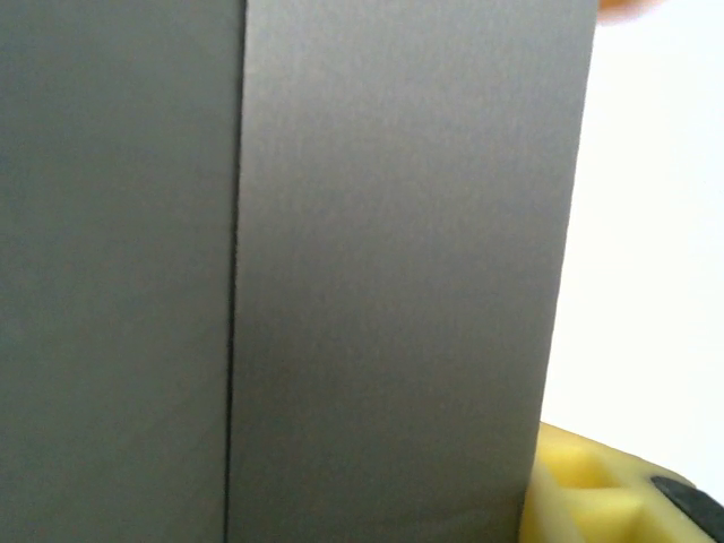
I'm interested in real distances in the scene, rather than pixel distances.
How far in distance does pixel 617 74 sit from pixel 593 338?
0.130 m

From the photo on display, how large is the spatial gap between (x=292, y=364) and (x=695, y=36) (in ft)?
0.825

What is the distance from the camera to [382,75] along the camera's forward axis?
4.1cm

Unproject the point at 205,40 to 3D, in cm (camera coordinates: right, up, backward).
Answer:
(-1.1, 1.7, -3.3)

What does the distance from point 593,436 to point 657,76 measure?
0.546 ft

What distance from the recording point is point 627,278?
192 mm

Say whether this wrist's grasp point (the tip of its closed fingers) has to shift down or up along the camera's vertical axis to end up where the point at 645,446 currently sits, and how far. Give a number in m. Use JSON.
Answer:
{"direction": "down", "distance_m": 0.035}

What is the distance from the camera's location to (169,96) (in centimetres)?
3.0

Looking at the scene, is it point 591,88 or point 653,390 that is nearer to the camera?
point 653,390

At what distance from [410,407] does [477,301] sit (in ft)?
0.045

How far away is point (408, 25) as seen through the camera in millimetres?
40

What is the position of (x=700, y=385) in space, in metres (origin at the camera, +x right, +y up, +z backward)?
(0.133, -0.044, -0.170)

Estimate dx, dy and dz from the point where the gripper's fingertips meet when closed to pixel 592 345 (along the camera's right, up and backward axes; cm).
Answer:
(10.1, 0.2, -10.1)

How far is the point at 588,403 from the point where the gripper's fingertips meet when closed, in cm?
13.9

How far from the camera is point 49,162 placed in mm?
22

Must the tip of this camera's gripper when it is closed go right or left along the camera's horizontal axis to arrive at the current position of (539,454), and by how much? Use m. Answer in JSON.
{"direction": "right", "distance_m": 0.025}

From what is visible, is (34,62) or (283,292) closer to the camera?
(34,62)

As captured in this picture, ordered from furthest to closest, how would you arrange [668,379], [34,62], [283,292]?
[668,379], [283,292], [34,62]

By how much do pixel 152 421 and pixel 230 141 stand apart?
0.076 ft

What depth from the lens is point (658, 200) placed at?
19.3cm

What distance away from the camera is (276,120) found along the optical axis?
0.129 feet

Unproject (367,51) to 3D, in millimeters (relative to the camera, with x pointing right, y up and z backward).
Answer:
(1, 20, -40)

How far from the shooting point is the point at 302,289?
0.140 ft

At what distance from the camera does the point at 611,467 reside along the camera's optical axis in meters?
0.061

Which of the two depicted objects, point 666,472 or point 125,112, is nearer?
point 125,112

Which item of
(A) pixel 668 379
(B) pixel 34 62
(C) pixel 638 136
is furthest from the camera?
(C) pixel 638 136
